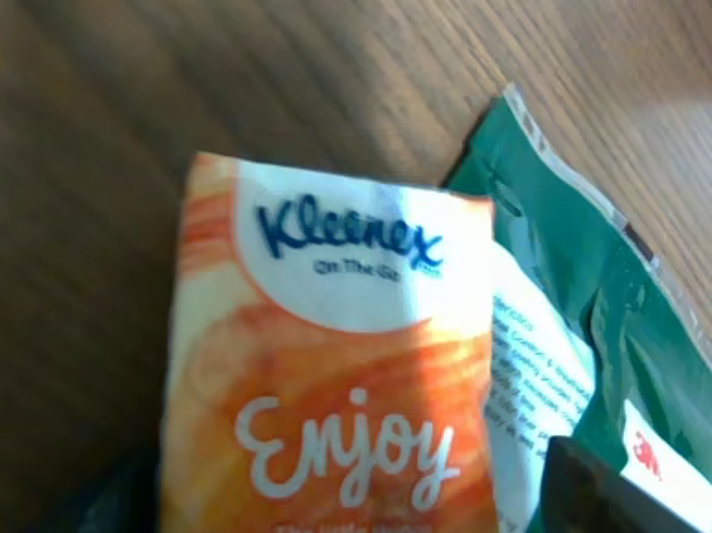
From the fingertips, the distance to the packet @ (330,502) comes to 2 centimeters.
